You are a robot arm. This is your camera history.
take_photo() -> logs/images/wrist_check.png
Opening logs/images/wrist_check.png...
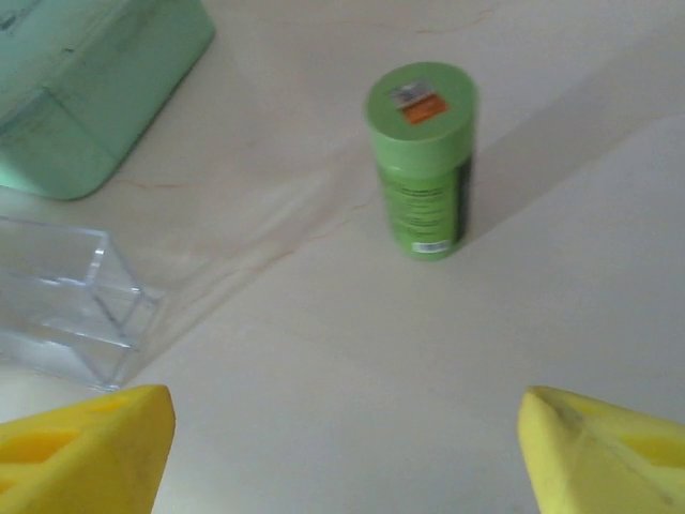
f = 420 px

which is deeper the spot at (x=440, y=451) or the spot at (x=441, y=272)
the spot at (x=441, y=272)
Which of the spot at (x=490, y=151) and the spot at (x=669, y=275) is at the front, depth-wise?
the spot at (x=669, y=275)
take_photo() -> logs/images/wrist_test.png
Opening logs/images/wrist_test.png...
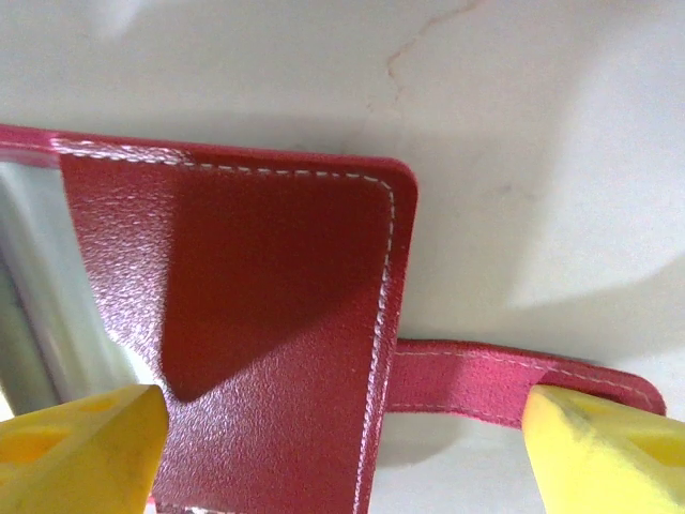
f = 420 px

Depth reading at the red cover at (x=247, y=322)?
about 0.082 m
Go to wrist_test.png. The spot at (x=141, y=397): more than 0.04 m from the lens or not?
yes
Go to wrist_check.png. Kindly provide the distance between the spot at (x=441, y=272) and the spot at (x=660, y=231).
about 0.125 m
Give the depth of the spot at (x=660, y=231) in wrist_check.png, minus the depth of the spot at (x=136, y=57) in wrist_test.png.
0.174 m
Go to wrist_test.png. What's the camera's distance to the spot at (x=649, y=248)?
about 0.080 m
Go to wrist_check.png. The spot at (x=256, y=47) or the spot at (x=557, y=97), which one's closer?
the spot at (x=557, y=97)
